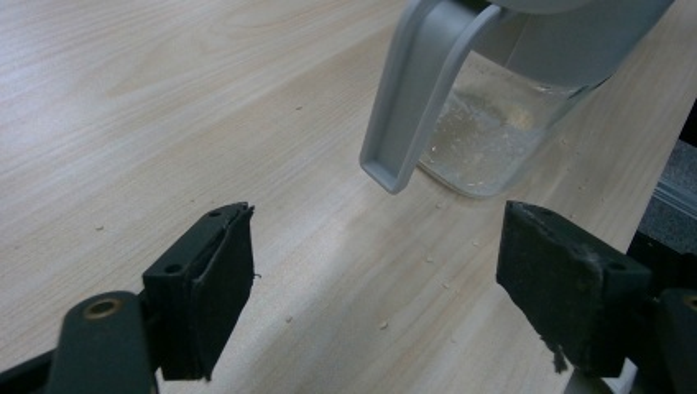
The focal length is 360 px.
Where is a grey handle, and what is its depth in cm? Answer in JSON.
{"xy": [441, 27], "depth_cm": 10.1}
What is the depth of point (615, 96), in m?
0.238
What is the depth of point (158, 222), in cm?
14.9
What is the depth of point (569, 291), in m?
0.073
